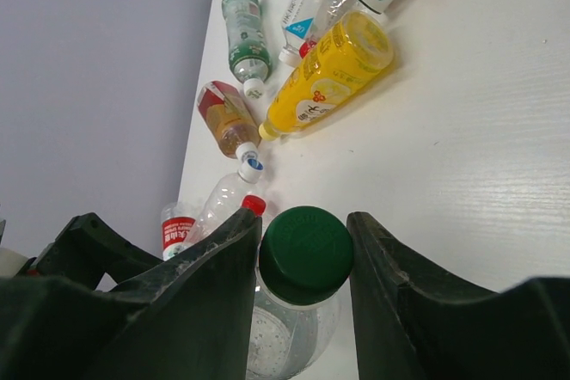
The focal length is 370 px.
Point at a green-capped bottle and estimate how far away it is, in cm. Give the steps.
Location: (250, 66)
Opposite edges: (228, 45), (264, 39)
Size in pixels = √((264 - 228)² + (45 - 39)²) = 36 px
Real size ≈ 5.6 cm
Distance from the camera = focal length × real size / size in pixels = 370 × 5.6 / 36 = 57.6 cm
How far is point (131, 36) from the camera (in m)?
0.78
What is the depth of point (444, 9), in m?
0.36
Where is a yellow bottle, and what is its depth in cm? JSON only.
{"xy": [352, 53], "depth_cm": 36.3}
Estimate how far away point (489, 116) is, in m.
0.31
